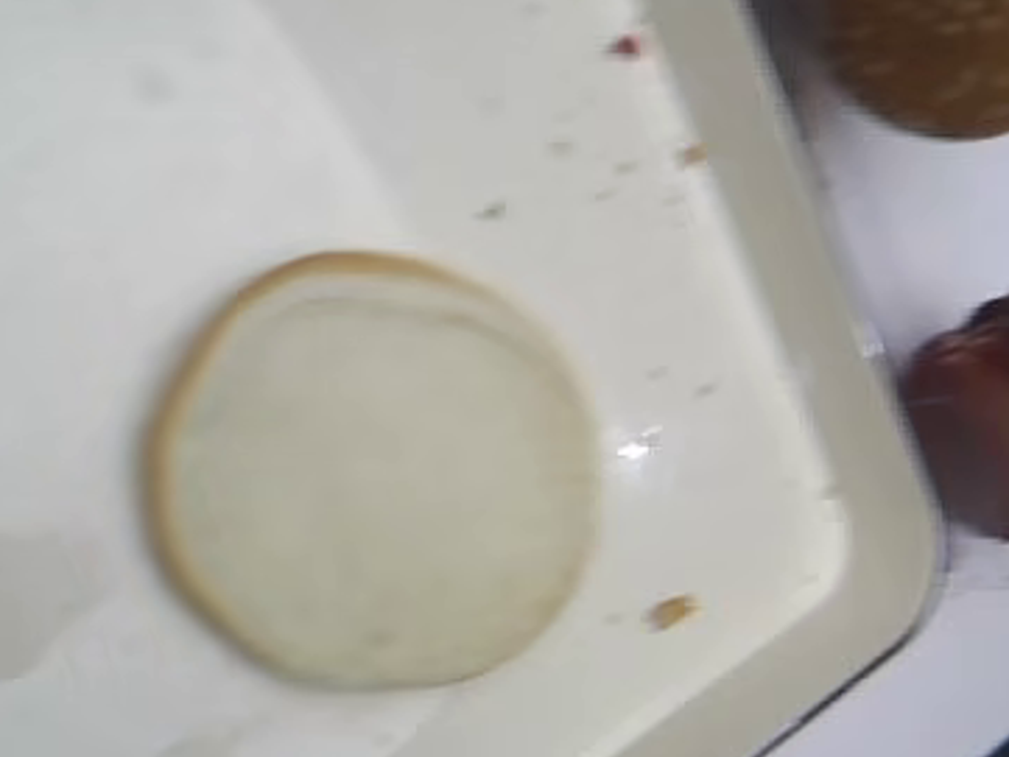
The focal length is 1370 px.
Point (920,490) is 2.5 cm above the table.
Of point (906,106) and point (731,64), point (731,64) is lower.
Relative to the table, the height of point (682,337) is 0.0 cm.
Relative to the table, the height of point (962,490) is 2.4 cm.
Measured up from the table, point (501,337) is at 0.0 cm.
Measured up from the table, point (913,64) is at 4.9 cm.
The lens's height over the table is 27.1 cm.
